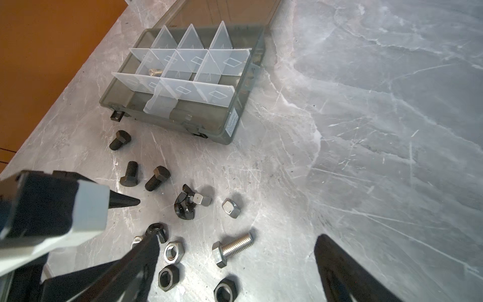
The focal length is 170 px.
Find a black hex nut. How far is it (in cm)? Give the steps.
Pixel: (225, 292)
Edge pixels: (214, 290), (236, 290)
Apparent size = 236 - 214 = 22 px
Real size ≈ 2.5 cm
Distance from the camera = focal length × real size / apparent size = 170 × 2.5 / 22 = 19.3 cm
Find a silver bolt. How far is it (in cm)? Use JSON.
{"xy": [224, 252], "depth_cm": 20.3}
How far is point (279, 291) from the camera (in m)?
0.188
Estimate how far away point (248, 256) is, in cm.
20.9
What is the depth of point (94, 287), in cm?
6.1
